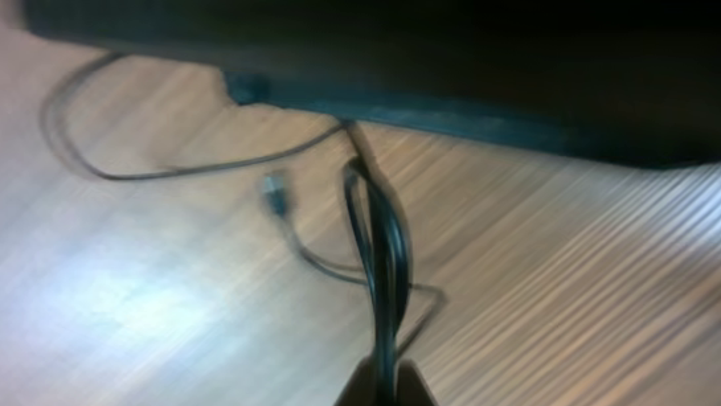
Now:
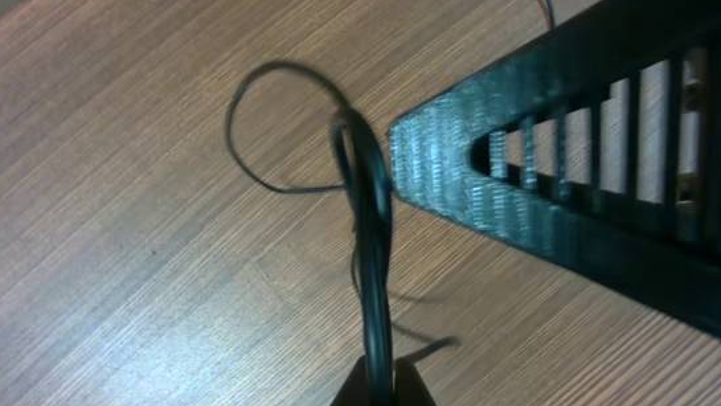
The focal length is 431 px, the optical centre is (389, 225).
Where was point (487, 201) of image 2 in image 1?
moved
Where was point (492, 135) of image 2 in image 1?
moved
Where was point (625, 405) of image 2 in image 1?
[524, 343]
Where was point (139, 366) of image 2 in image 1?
[15, 325]
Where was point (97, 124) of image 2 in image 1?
out of view
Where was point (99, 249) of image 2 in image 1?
out of view
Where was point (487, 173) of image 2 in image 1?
moved
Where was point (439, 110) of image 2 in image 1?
moved
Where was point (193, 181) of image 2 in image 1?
[47, 123]
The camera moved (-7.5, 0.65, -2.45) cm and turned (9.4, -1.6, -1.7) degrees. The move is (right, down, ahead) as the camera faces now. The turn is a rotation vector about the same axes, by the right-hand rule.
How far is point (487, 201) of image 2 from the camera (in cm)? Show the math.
In image 1: it moved, so can't triangulate
Estimated depth ≈ 7.2 cm
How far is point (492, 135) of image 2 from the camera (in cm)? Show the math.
In image 1: it moved, so can't triangulate
Estimated depth ≈ 7.2 cm
